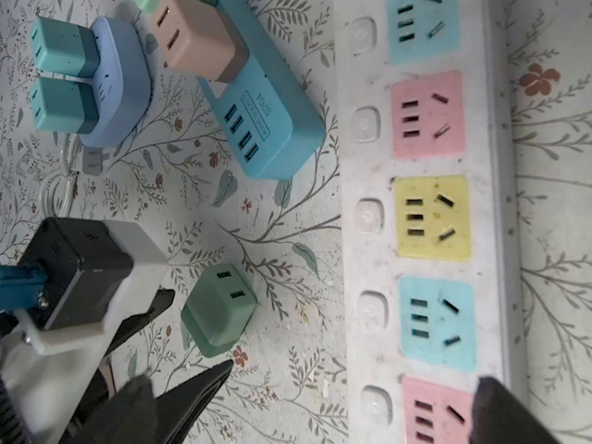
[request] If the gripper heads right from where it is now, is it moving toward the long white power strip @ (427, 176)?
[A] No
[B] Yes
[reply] B
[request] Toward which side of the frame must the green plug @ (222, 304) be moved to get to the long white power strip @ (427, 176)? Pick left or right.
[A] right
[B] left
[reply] A
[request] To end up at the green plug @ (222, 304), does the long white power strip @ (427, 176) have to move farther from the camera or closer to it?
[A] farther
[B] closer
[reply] A
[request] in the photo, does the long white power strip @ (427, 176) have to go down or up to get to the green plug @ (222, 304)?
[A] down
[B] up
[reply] A
